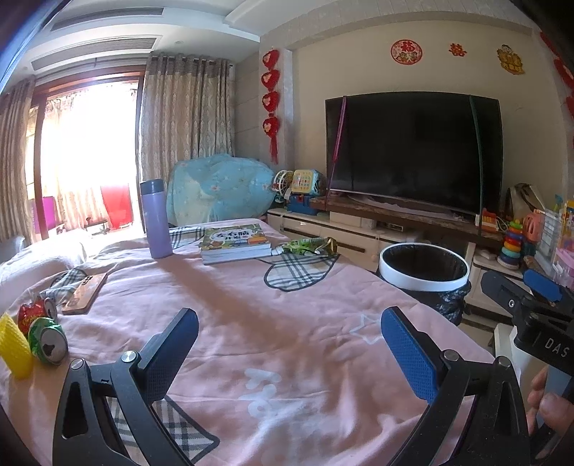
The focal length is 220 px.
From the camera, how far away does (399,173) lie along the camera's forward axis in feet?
3.770

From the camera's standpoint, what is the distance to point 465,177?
870 millimetres

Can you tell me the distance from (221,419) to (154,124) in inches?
91.46

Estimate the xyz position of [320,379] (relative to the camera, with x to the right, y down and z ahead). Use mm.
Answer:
(30, 128, 185)

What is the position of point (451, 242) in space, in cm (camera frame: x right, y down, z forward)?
(91.2, -2.2, 101.4)

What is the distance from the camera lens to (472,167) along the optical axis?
823 millimetres

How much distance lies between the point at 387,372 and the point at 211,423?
0.565ft

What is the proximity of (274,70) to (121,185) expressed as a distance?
7.773 ft

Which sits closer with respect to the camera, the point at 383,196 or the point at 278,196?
the point at 383,196

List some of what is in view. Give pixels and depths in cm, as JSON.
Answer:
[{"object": "books", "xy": [235, 244], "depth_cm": 47.3}, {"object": "counter", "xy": [233, 308], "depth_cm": 29.7}, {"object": "green wrapper", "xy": [305, 246], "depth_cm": 46.5}]

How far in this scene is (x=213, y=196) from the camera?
1.578 meters

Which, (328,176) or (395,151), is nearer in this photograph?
(395,151)

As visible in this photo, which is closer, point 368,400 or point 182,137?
point 368,400

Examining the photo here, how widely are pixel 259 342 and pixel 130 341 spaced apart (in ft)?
0.562

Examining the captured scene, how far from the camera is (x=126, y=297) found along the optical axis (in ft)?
0.994

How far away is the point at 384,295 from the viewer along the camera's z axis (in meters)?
0.312

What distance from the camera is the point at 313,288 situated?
34.7cm

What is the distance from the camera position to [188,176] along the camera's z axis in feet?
5.639
